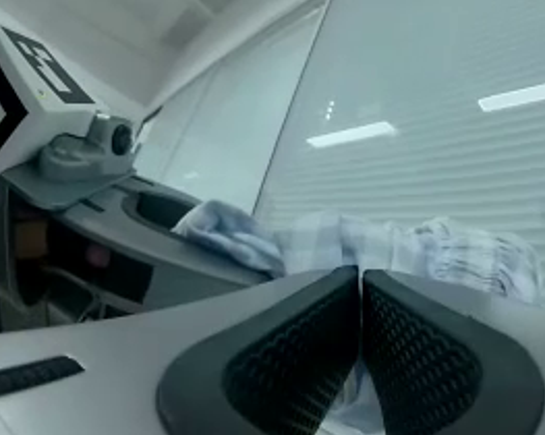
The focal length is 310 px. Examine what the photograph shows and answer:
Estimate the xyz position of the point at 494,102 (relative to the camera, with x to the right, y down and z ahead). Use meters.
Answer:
(0.350, -0.166, 0.391)

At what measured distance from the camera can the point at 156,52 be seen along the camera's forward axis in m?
3.40

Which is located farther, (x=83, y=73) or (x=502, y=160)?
(x=83, y=73)

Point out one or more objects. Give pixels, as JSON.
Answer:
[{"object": "fabric", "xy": [452, 255]}]

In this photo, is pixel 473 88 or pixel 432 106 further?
pixel 432 106

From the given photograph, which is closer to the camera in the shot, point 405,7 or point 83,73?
point 405,7

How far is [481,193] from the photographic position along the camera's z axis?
385 millimetres

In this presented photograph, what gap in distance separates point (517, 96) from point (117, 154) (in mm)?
515

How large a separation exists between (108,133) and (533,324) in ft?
0.69

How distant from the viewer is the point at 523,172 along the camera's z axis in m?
0.34

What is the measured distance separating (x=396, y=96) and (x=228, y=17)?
2.22 metres

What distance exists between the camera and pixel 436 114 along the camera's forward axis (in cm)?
47.8

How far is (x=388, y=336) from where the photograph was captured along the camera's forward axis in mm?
102

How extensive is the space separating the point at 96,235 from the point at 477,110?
520mm

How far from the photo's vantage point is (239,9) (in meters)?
2.09

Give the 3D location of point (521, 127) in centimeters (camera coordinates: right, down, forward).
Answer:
(35.7, -11.1, 34.9)

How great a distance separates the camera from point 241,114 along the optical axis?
45.97 inches

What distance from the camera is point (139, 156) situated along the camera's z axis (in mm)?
2501
